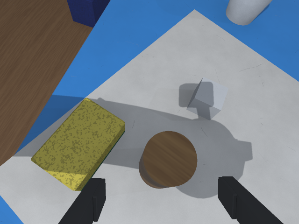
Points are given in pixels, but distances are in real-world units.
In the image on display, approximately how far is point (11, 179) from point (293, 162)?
0.360 metres

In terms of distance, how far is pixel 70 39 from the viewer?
123.7 centimetres

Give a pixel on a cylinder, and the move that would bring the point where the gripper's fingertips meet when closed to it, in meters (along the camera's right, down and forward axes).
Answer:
[168, 160], offset (0.008, -0.008, 0.042)

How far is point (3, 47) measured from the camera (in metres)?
1.157

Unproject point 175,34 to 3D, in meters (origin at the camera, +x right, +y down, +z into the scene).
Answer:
(0.046, -0.134, 0.335)

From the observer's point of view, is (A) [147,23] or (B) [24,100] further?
(B) [24,100]

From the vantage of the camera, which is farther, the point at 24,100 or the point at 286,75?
the point at 24,100

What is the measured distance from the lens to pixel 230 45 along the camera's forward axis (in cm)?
33.9

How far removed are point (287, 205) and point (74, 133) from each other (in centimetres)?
27.6

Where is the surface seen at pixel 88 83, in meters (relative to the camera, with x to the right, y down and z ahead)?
(-0.088, -0.042, 0.280)

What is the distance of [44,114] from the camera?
25.5 centimetres

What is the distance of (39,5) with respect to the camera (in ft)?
4.328

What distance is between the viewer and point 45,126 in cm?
24.9

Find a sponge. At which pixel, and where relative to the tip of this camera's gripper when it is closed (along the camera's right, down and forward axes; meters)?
(80, 144), offset (-0.084, -0.018, 0.074)

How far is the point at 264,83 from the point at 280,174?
0.466 feet

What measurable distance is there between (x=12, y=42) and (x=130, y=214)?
136.9cm

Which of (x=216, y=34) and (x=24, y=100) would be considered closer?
(x=216, y=34)

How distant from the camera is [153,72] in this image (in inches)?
11.80

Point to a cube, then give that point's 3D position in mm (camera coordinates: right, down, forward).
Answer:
(207, 99), at (75, -17, 248)

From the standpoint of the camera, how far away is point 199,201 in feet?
0.767
